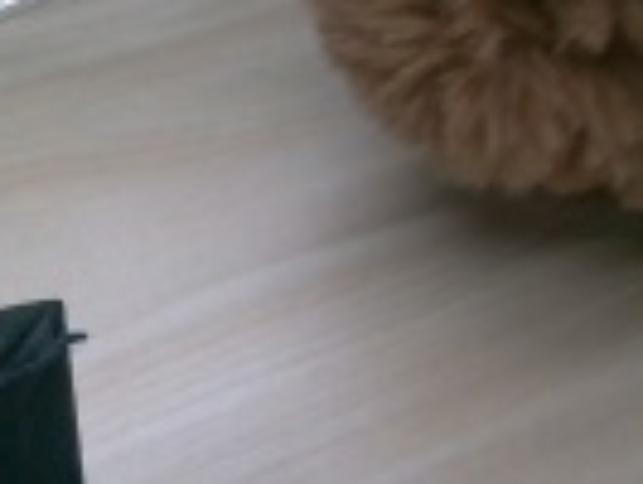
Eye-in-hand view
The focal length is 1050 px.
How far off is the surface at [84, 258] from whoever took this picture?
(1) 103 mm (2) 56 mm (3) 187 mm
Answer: 3
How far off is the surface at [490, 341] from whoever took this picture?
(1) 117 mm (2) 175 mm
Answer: 2
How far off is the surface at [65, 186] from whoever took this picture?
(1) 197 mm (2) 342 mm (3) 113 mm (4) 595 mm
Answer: 1
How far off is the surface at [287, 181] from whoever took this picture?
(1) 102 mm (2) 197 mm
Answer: 2
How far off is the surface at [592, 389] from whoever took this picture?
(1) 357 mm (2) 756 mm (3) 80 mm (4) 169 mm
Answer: 4
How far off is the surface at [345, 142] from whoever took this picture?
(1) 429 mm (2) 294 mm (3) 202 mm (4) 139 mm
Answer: 3
